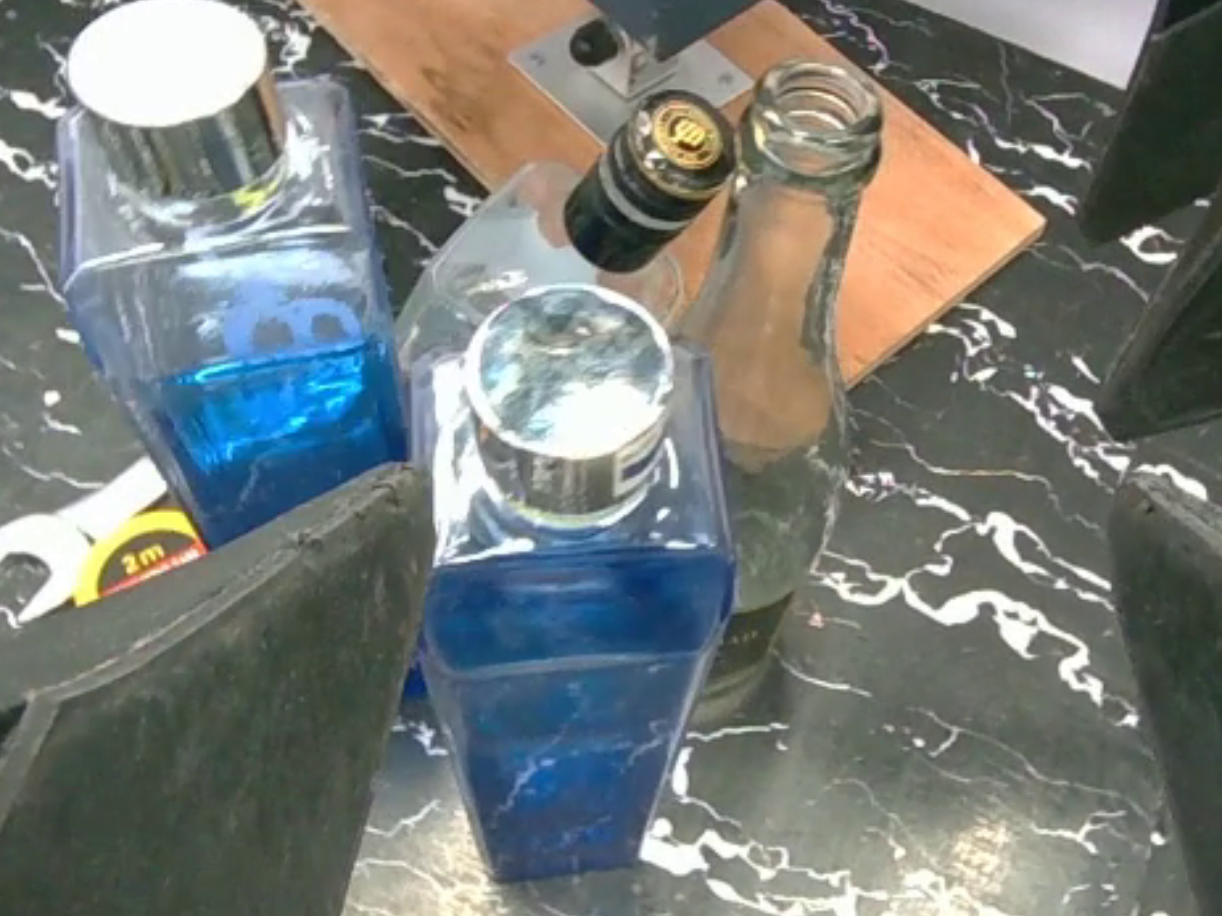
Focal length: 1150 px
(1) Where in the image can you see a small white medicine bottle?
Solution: not in this picture
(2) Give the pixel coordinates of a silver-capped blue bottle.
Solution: (574, 621)
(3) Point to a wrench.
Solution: (19, 547)
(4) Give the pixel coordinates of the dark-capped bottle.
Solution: (645, 170)
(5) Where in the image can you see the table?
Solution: (956, 605)
